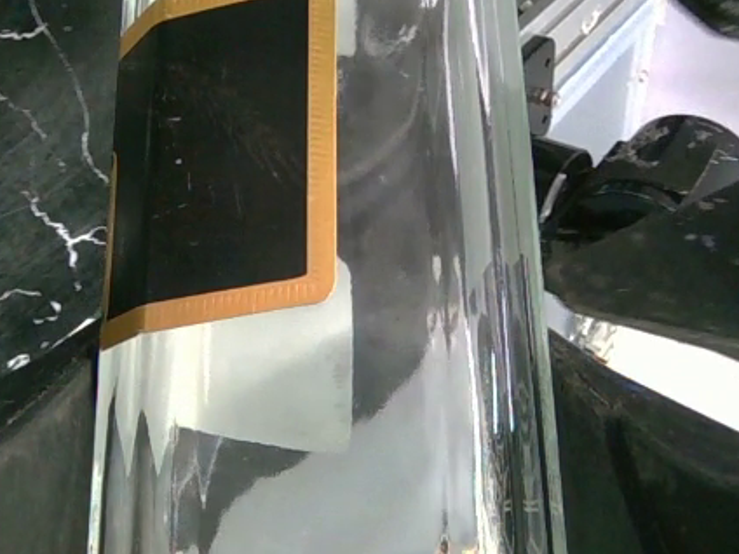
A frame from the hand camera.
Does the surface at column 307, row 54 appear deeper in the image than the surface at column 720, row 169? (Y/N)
N
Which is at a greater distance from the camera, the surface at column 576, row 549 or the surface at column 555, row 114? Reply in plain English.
Comparing the surface at column 576, row 549 with the surface at column 555, row 114, the object at greater depth is the surface at column 555, row 114.
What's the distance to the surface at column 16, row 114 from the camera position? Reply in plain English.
The surface at column 16, row 114 lies at roughly 192 millimeters from the camera.
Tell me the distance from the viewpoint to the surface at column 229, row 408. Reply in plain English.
The surface at column 229, row 408 appears at a camera distance of 98 millimeters.
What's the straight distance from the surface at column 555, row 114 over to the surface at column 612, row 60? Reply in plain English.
The 3D distance between the surface at column 555, row 114 and the surface at column 612, row 60 comes to 92 millimeters.
